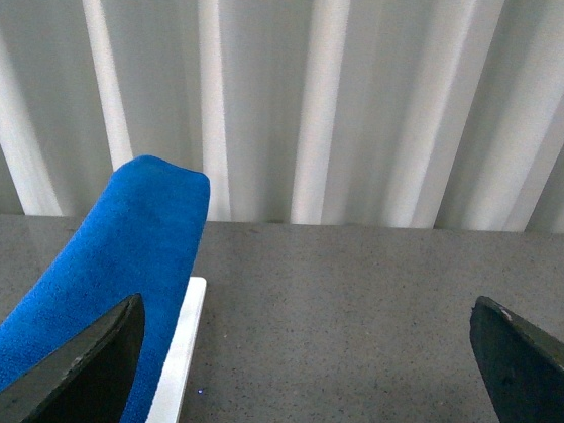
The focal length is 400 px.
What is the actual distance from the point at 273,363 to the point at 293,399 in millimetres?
46

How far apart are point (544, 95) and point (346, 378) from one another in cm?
46.3

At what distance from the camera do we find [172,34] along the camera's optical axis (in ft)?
1.82

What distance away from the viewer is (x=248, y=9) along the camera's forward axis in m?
0.51

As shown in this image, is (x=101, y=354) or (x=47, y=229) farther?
(x=47, y=229)

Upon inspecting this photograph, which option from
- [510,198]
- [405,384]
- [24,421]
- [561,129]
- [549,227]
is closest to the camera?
[24,421]

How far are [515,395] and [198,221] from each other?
353mm

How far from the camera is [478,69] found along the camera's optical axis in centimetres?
56.5

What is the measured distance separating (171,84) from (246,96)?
11.7cm

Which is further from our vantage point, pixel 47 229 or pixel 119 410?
pixel 47 229

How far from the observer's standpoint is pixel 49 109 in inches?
22.92

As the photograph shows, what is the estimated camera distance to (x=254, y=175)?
0.64 meters

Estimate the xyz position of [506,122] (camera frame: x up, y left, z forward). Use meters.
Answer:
(0.131, -0.333, 0.611)

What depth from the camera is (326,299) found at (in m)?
0.52

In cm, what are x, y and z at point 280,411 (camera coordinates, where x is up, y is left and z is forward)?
(-19.0, 0.1, 37.5)

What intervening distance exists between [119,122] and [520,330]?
22.53 inches

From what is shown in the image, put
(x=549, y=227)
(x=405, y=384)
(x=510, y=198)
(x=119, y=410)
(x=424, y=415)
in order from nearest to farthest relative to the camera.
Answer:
(x=119, y=410)
(x=424, y=415)
(x=405, y=384)
(x=510, y=198)
(x=549, y=227)

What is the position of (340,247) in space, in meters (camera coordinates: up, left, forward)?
(-0.057, -0.090, 0.628)

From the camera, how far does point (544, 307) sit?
53.4 centimetres

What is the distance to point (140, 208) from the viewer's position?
1.203ft

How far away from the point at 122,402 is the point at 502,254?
0.67 metres

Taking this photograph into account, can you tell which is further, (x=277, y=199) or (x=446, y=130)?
(x=277, y=199)

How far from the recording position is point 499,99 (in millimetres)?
609
